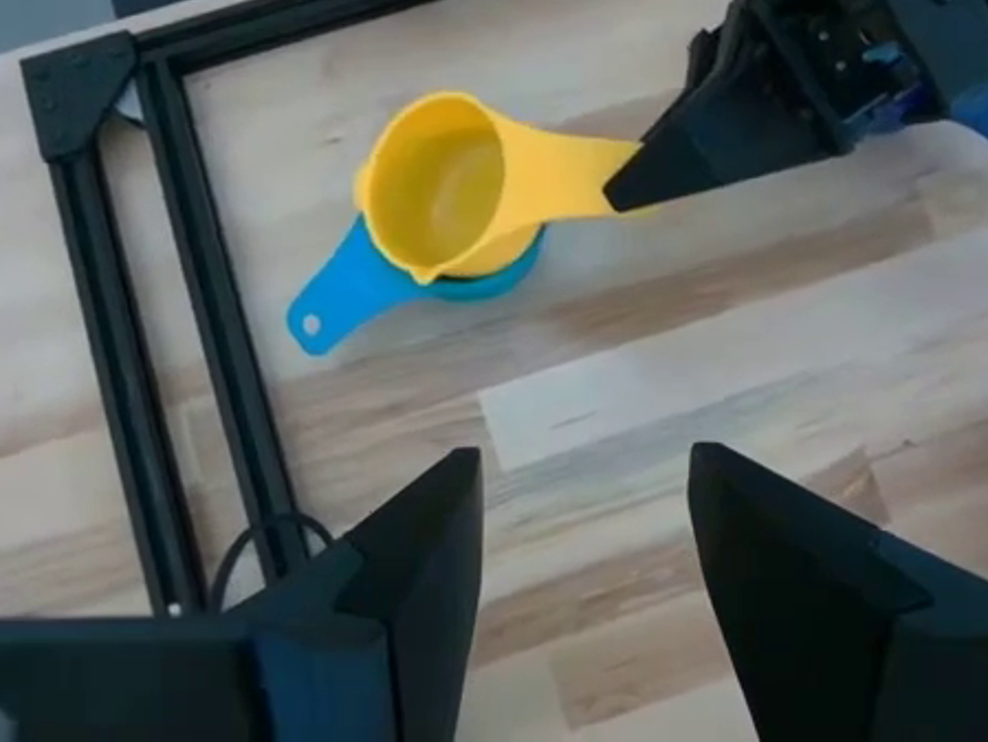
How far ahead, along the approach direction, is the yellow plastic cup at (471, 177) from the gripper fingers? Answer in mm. roughly 240 mm
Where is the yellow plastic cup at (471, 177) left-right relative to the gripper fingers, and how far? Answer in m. left: 0.033 m
